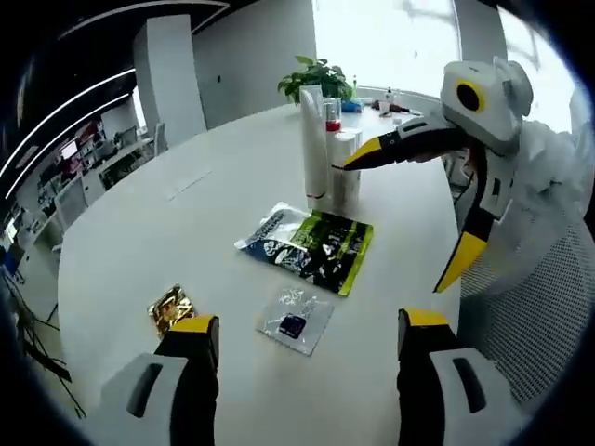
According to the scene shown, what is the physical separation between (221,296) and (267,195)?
8.25 inches

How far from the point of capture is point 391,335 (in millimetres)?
158

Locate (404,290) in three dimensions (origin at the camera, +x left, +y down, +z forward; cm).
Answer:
(-11.9, 7.7, 19.4)

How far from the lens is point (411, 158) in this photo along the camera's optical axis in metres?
0.177

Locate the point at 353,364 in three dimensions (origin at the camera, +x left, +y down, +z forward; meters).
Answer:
(-0.048, 0.131, 0.142)

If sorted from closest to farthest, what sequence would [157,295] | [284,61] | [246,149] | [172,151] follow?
[157,295] < [246,149] < [172,151] < [284,61]

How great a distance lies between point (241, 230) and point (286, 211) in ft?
0.256

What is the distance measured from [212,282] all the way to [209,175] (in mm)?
343

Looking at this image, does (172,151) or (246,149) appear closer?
(246,149)

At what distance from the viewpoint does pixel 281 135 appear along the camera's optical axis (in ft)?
2.236

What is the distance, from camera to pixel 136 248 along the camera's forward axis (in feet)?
0.909

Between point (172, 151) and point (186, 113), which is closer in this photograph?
point (172, 151)

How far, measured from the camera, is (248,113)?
2734mm

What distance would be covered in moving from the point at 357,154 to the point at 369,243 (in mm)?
121

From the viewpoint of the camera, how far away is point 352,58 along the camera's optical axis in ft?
5.576

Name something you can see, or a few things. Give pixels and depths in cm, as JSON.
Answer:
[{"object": "green pouch", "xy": [311, 248], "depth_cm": 25.1}]

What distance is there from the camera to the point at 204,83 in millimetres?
2562

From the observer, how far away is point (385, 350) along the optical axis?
0.147 metres
